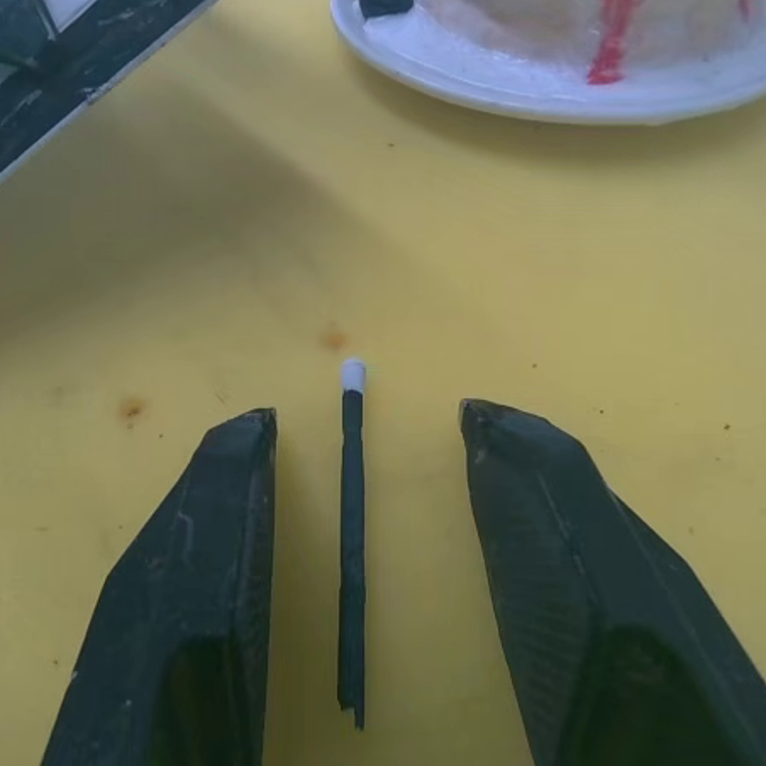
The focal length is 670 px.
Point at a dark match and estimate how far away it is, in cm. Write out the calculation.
Pixel: (353, 529)
Opposite edges: (351, 358), (351, 710)
Size in the image = 710 - 358 = 352 px
Real size: about 5.5 cm
Distance from the camera = focal length * real size / size in the image = 670 * 5.5 / 352 = 10.5 cm
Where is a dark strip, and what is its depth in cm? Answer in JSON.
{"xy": [46, 112], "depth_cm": 10.5}
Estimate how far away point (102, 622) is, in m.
0.062
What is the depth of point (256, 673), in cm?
6.9
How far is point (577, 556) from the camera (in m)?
0.064
